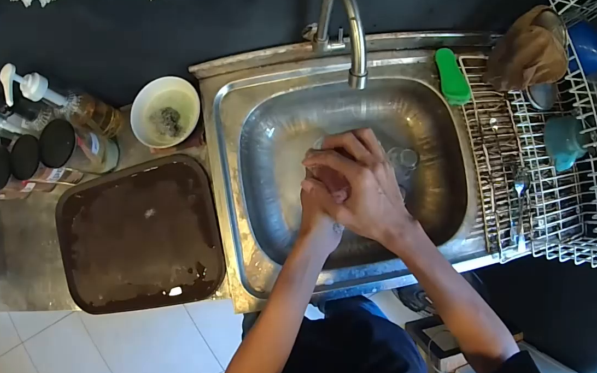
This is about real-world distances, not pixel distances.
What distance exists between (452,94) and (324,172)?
0.424m

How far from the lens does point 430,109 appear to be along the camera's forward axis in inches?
28.73

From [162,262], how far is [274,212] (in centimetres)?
27.8

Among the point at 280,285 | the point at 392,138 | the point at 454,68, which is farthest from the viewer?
the point at 392,138

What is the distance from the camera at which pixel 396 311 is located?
4.202ft

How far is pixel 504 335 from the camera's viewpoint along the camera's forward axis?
32.3 centimetres

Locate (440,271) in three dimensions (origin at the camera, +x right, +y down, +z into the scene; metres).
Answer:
(0.168, 0.097, 0.358)

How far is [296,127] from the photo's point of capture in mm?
784

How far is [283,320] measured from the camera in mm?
370

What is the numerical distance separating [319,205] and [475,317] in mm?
236

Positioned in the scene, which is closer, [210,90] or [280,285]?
[280,285]

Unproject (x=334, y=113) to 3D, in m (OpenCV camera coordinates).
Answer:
(0.085, -0.173, 0.778)

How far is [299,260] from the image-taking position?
0.391 metres

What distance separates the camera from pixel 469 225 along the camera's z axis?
64.3 centimetres

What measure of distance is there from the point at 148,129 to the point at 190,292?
1.156ft

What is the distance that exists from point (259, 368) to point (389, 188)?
0.258 m

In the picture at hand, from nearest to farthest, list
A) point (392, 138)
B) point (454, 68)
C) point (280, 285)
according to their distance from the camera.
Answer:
point (280, 285)
point (454, 68)
point (392, 138)

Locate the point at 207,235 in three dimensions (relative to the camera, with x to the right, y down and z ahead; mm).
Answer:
(-181, 98, 651)

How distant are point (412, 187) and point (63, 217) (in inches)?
33.37

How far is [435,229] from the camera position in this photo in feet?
2.505

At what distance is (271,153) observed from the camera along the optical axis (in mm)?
759

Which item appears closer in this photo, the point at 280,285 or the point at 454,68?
the point at 280,285
